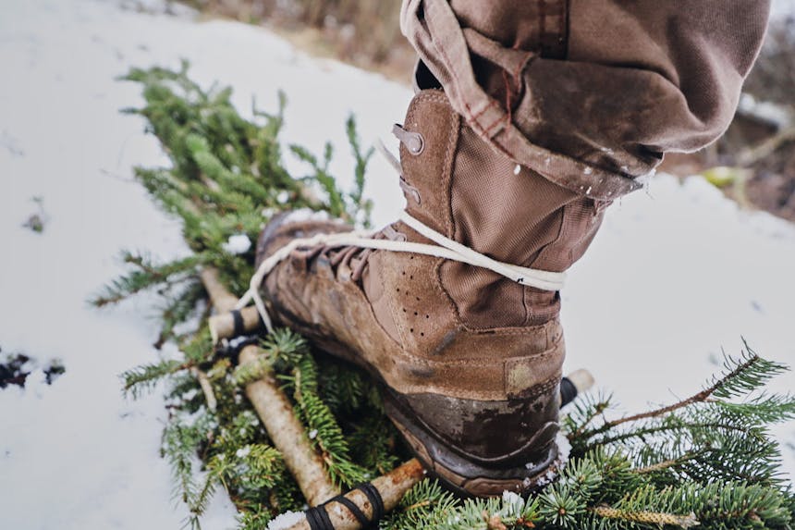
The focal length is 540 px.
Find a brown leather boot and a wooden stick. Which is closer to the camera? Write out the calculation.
Brown leather boot: pixel (449, 309), depth ≈ 30.2 cm
Wooden stick: pixel (278, 412), depth ≈ 35.5 cm
Compare the depths: 30.2 < 35.5
Answer: brown leather boot
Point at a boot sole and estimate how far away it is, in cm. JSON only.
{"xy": [421, 437], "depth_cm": 33.0}
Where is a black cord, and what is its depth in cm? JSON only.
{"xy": [324, 521], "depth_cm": 28.6}
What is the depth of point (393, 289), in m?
0.322
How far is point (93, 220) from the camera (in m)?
0.484
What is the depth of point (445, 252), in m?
0.293
